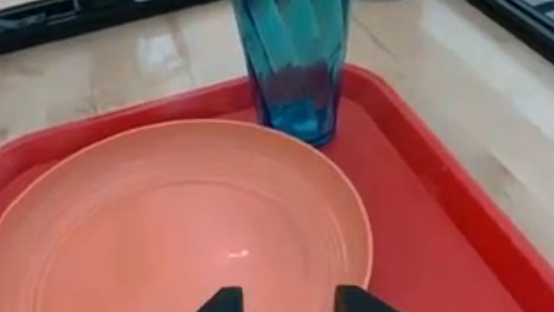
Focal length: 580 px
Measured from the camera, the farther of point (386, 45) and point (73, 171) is point (386, 45).
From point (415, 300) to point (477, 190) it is 8.6 cm.
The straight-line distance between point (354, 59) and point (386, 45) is 4.0 cm.
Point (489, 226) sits 35.9 cm from the camera.
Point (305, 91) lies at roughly 41.9 cm from the camera.
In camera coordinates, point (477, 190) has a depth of 37.7 cm.
